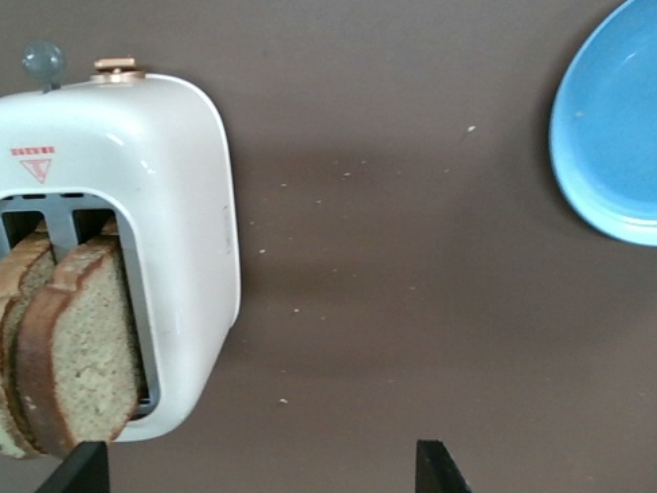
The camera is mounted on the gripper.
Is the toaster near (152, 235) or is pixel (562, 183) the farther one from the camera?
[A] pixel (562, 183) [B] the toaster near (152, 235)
A
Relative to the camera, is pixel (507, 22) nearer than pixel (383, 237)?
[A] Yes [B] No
A
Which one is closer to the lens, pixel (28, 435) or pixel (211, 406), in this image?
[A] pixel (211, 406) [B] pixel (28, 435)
B
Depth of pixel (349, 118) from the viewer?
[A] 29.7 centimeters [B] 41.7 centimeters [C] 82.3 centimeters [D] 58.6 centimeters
B
